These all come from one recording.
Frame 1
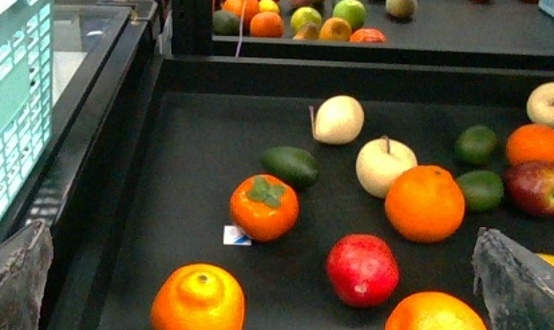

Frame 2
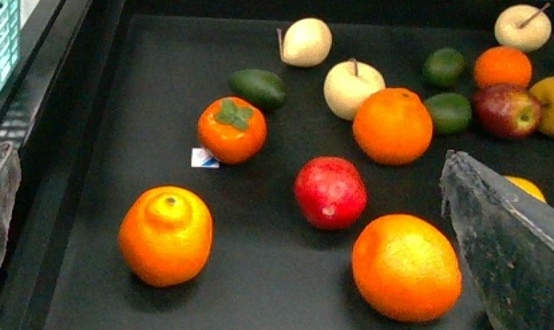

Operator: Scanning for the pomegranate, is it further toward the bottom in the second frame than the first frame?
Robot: no
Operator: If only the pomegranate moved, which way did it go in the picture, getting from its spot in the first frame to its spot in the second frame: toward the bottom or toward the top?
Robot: toward the top
